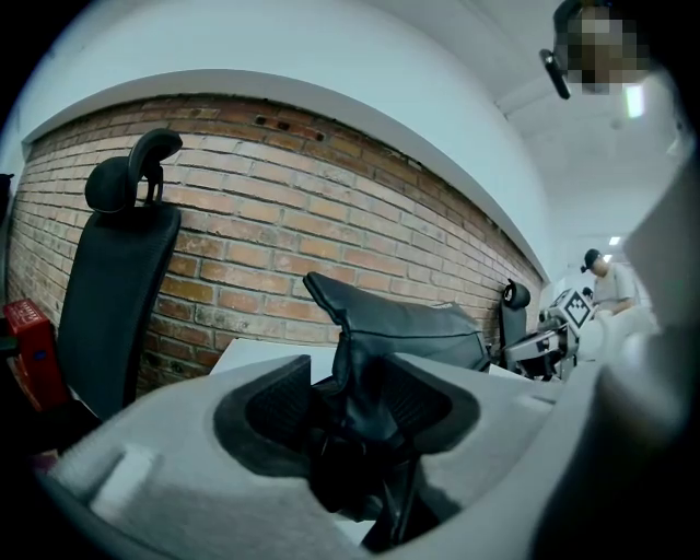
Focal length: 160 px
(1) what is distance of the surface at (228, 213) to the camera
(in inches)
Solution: 13.8 in.
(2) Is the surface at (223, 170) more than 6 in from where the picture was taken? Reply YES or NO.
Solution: YES.
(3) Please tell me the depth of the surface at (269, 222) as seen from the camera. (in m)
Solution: 0.393 m.
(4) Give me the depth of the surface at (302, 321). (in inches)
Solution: 17.1 in.
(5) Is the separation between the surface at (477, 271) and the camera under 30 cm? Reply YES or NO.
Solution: NO.
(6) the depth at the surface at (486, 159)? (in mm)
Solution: 524 mm.
